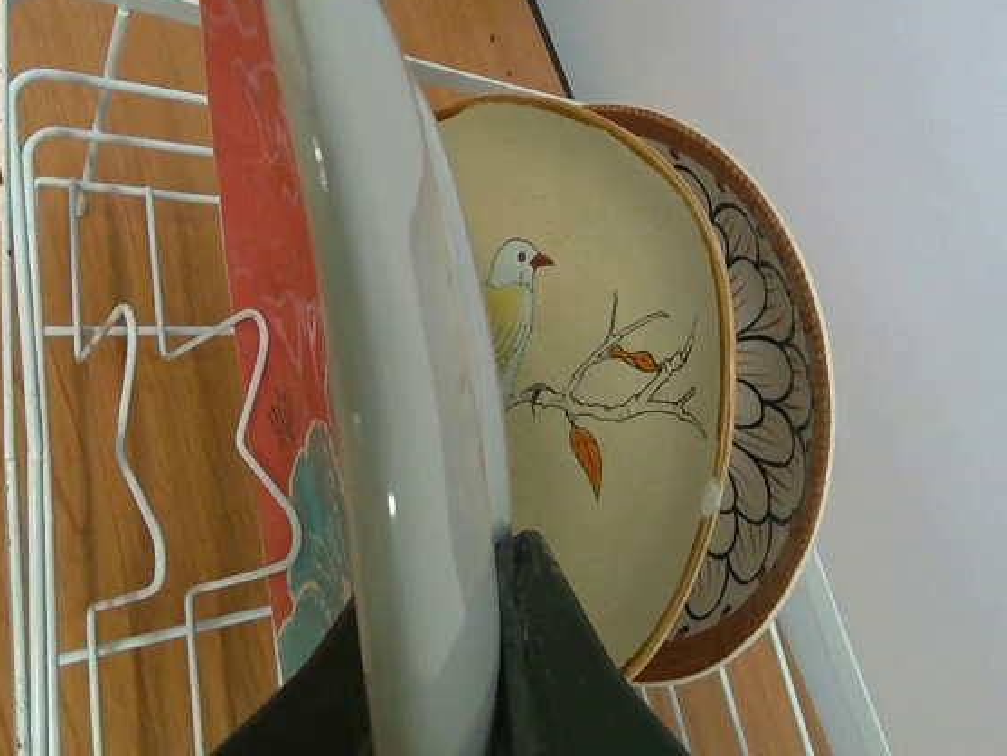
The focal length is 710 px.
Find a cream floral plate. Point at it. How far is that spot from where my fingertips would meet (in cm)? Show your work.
Where the fingertips would meet: at (469, 559), depth ≈ 9.6 cm
Cream floral plate: at (597, 254), depth ≈ 21.4 cm
Forward = object depth − fingertip depth = 21.4 − 9.6 = 11.8 cm
Right of the fingertips ≈ 4.1 cm
Down from the fingertips ≈ -5.2 cm
Straight-line distance = √(forward² + right² + down²) = √(11.8² + 4.1² + (-5.2)²) = 13.5 cm
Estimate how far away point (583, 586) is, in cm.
20.4
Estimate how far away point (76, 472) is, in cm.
25.7
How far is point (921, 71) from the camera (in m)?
0.381
